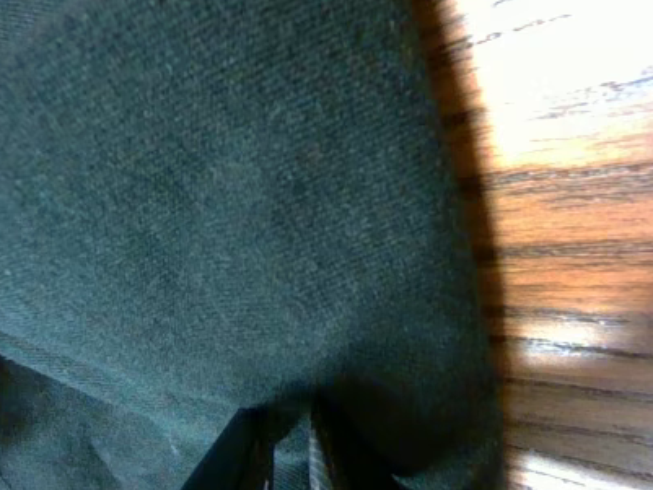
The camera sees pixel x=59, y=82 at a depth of 67 millimeters.
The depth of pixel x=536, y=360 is 74 millimeters.
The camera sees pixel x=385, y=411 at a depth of 86 millimeters.
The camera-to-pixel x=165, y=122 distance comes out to 68 millimeters.
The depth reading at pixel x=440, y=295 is 72 millimeters.
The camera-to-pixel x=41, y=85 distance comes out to 67 millimeters.
